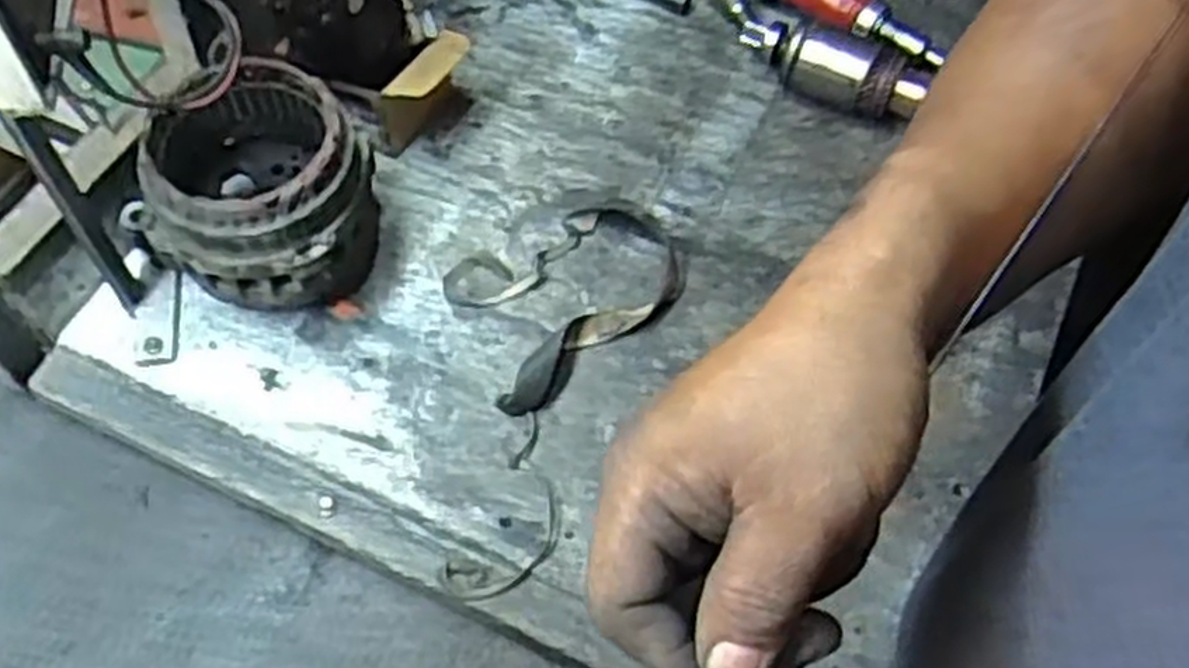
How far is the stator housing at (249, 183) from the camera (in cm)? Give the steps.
Opposite edges: (121, 211), (381, 210)
Physical size ≈ 16.3 cm
Apparent size = √((381 - 121)² + (211 - 210)²) = 260 px
Focal length ≈ 1100 px
Distance = focal length · physical size / apparent size = 1100 · 16.3 / 260 = 69.0 cm
